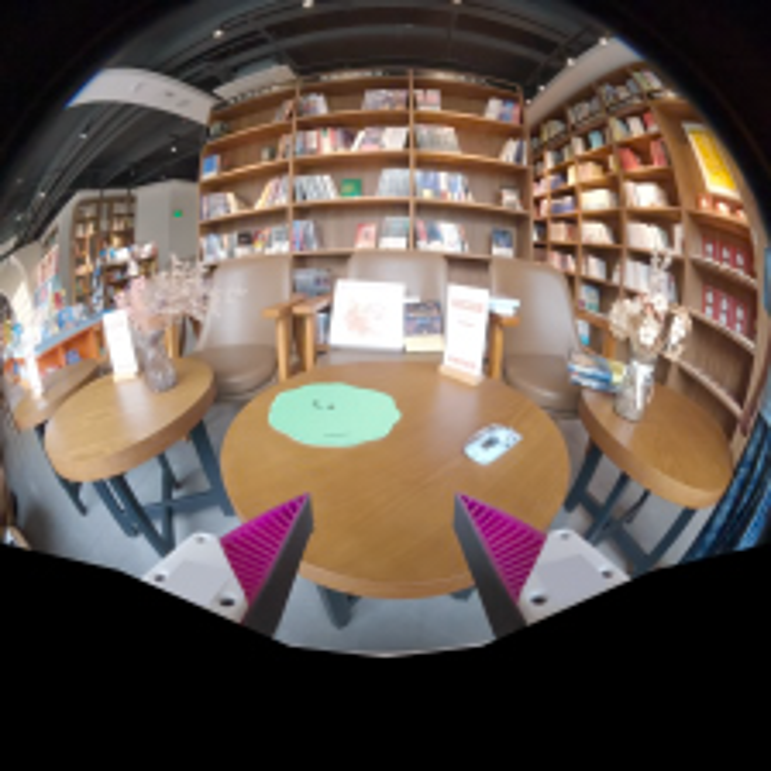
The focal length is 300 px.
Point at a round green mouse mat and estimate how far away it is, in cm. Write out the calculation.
Position in the image: (335, 414)
Opposite edges: (270, 414), (400, 414)
Size in the image = 400 - 270 = 130 px
Actual size ≈ 24.7 cm
Depth = focal length · actual size / size in the image = 300 · 24.7 / 130 = 57.0 cm
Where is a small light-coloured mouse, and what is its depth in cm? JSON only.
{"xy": [490, 445], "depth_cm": 45.4}
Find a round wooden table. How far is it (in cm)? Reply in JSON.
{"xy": [373, 500], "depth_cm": 36.2}
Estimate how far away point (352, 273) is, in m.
1.278
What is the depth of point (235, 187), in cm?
194.8
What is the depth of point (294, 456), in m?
0.436
